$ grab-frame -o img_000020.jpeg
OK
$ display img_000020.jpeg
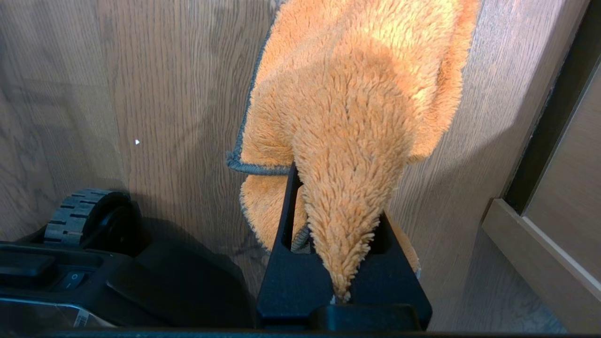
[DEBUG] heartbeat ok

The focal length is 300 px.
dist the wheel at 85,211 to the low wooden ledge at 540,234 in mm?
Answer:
Between the wheel at 85,211 and the low wooden ledge at 540,234, the distance is 638 mm.
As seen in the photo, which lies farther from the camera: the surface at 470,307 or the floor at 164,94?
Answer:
Of the surface at 470,307 and the floor at 164,94, the one farther from the camera is the surface at 470,307.
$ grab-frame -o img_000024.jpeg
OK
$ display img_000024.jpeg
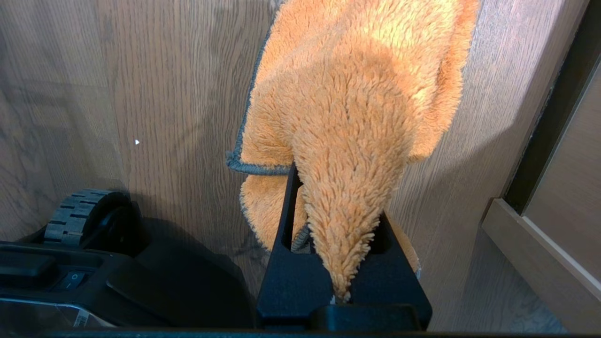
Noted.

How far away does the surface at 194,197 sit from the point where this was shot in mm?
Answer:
The scene depth at the surface at 194,197 is 513 mm.
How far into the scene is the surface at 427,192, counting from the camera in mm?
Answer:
Looking through the camera, the surface at 427,192 is about 476 mm away.
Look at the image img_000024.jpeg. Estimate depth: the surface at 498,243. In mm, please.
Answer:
The surface at 498,243 sits 458 mm from the camera.
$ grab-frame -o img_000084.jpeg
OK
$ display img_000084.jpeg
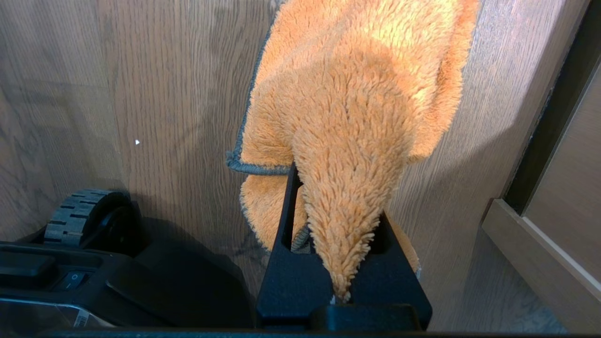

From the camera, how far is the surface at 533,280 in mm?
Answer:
Looking through the camera, the surface at 533,280 is about 389 mm away.
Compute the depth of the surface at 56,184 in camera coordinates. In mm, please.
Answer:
Seen from the camera, the surface at 56,184 lies at a depth of 516 mm.
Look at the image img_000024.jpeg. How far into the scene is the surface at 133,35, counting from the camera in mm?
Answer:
The surface at 133,35 lies at roughly 405 mm from the camera.
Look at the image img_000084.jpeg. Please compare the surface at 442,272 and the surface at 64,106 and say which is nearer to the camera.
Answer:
Comparing the surface at 442,272 with the surface at 64,106, the nearer to the camera is the surface at 64,106.
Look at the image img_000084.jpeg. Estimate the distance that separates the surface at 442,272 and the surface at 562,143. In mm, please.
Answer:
The direct distance between the surface at 442,272 and the surface at 562,143 works out to 288 mm.
